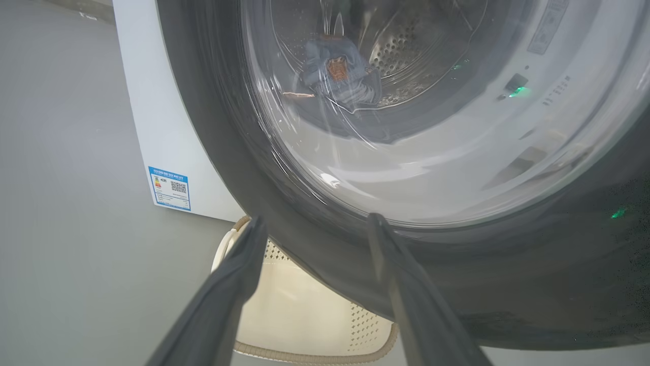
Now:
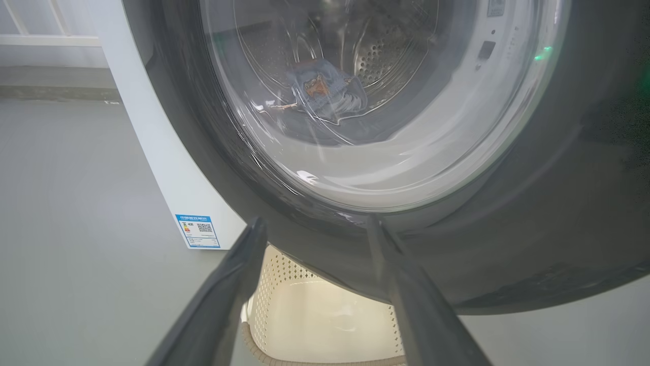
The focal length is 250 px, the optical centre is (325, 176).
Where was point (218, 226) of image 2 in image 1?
[194, 189]
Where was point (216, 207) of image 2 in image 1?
[198, 170]
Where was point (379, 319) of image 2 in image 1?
[339, 313]
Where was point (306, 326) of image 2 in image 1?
[268, 308]
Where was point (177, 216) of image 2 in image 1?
[150, 169]
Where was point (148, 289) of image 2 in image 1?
[101, 241]
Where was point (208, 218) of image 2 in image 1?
[185, 178]
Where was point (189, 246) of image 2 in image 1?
[155, 202]
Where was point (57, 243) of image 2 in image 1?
[0, 167]
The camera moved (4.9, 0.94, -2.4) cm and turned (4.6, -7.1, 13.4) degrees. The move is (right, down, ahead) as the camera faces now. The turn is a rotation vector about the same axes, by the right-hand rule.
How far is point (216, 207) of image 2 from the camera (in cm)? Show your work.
In image 1: (198, 170)
Lens distortion: small
Corrected for the turn = (198, 170) rotated by (-4.6, 7.1, -13.4) degrees = (238, 214)
Shift in x = 238 - 216 = 22 px
Pixels from centre = 238 - 325 = -87 px
Depth = (focal length * move right - pixels from centre * move ahead) / shift = (250 * 4.9 - (-87) * (-2.4)) / 22 = (1225 - 208.8) / 22 = 1016.2 / 22 = 46.2 cm
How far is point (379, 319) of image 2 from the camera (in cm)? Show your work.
In image 1: (339, 313)
Lens distortion: small
Corrected for the turn = (339, 313) rotated by (-4.6, 7.1, -13.4) degrees = (408, 332)
Shift in x = 408 - 379 = 29 px
Pixels from centre = 408 - 325 = 83 px
Depth = (focal length * move right - pixels from centre * move ahead) / shift = (250 * 4.9 - 83 * (-2.4)) / 29 = (1225 - (-199.2)) / 29 = 1424.2 / 29 = 49.1 cm
